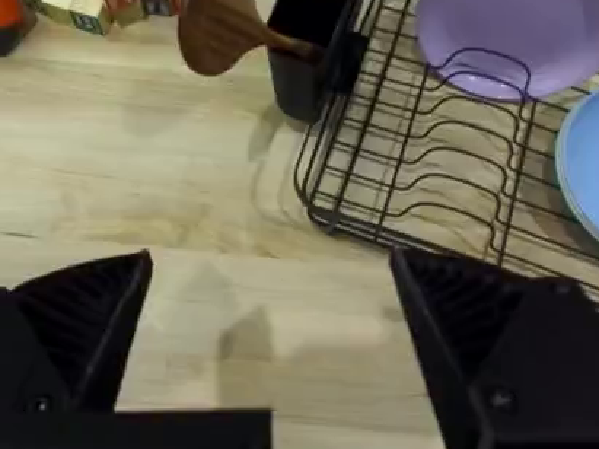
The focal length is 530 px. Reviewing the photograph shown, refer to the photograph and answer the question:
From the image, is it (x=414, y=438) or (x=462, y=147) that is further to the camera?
(x=462, y=147)

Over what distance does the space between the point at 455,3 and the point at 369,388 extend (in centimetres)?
35.0

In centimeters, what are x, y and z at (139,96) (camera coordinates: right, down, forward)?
(-15.9, -12.7, 51.6)

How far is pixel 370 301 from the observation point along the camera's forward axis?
1.572 ft

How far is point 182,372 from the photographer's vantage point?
1.467 feet

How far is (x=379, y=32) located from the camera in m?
0.562

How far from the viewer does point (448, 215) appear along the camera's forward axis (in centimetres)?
51.0

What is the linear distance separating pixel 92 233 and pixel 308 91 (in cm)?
23.1

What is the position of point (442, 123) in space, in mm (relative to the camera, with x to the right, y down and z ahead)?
(141, -101, 539)

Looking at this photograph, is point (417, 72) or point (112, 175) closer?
point (112, 175)

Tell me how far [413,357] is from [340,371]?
6.4cm

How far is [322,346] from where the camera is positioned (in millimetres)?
464

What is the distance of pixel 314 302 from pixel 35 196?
27.4 cm

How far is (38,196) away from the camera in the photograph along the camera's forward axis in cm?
47.9

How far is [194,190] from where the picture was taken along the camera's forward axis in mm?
494

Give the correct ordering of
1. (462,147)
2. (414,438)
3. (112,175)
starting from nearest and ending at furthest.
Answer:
(414,438), (112,175), (462,147)

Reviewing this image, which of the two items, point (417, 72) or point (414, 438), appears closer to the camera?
point (414, 438)

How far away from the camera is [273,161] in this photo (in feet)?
1.671

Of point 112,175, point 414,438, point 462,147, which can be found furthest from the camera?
point 462,147

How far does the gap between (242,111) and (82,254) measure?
204mm

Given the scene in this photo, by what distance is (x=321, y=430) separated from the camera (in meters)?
0.444

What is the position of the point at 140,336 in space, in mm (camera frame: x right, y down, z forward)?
(-137, 96, 452)

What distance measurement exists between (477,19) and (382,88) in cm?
10.4
